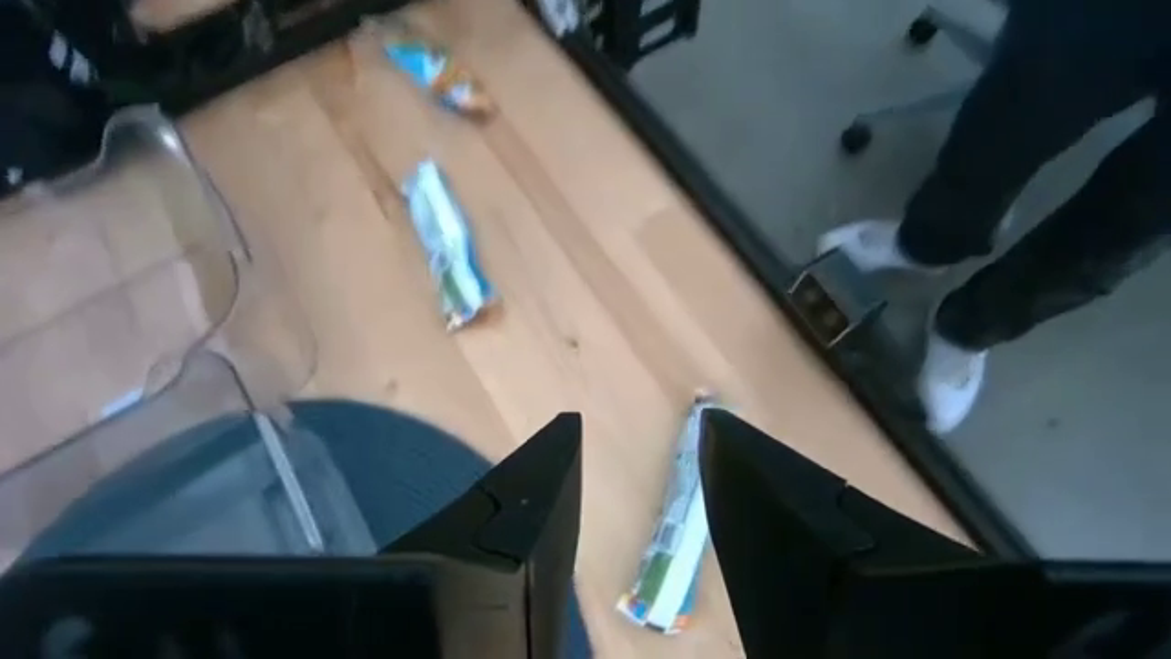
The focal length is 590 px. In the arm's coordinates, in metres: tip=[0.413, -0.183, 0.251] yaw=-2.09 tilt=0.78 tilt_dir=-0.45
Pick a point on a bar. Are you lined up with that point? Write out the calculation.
Bar: at (668, 531)
Spot straight below the gripper: (645, 552)
Offset right in the picture ≈ 0.014 m
Offset up in the picture ≈ 0.010 m
Picture right, in the arm's axes = (cos(yaw), sin(yaw)) = (cos(-2.09), sin(-2.09)) = (-0.496, -0.868)
Picture up, in the arm's axes = (-sin(yaw), cos(yaw)) = (0.868, -0.496)
Move = offset right × picture right + offset up × picture up = 0.014 × (-0.496, -0.868) + 0.010 × (0.868, -0.496) = (0.002, -0.017) m
New position = tip + move = (0.413, -0.183) + (0.002, -0.017) = (0.415, -0.200) m
Length of the move = √(0.002² + (-0.017)²) = 0.017 m
Lined up (within 0.02 m)? 0.017 < 0.02, so yes
